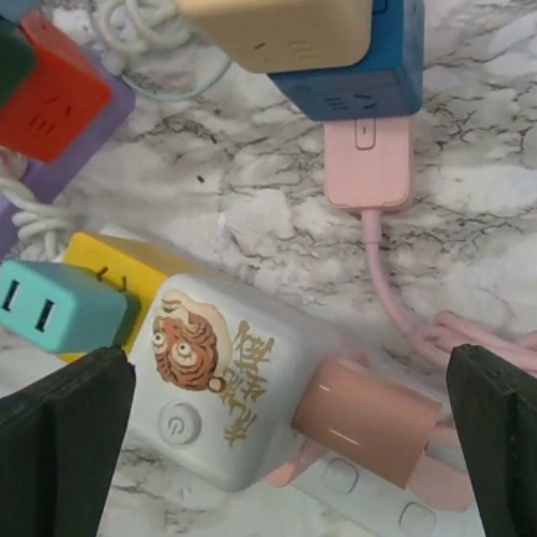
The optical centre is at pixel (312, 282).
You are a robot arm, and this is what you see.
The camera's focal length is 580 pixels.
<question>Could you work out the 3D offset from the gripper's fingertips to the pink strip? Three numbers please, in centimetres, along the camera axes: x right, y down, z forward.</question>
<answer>3.3, -8.1, 14.1</answer>
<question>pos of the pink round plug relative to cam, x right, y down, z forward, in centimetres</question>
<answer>1.6, 4.3, 18.1</answer>
